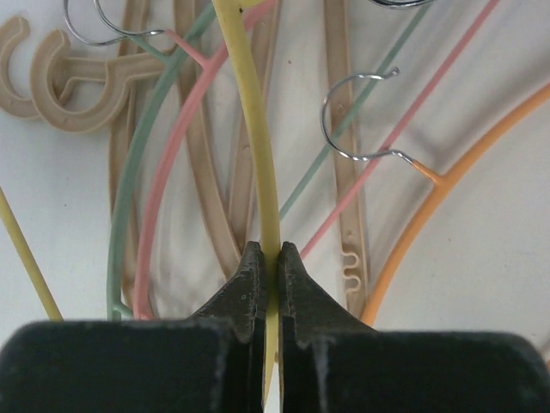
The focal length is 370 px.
(1) ok so the spot at (429, 144) and the spot at (3, 152), which one is further away from the camera in this shot
Solution: The spot at (3, 152) is the more distant one.
(2) ok so the spot at (409, 225) and the spot at (155, 296), which one is further away from the camera in this shot
Solution: The spot at (155, 296) is the more distant one.
(3) If you measured straight from the spot at (3, 152) to the spot at (149, 21) with a ruler, what would you get?
Solution: I get 159 mm.
(4) how far away is the spot at (429, 144) from the spot at (409, 225)
Solution: I'd say 51 mm.
(5) Not the pixel distance, the real one: how far is the spot at (350, 300) from the spot at (155, 296)?
Solution: Best guess: 137 mm.
(6) From the camera, how far is the spot at (149, 21)?
Solution: It's roughly 252 mm from the lens.
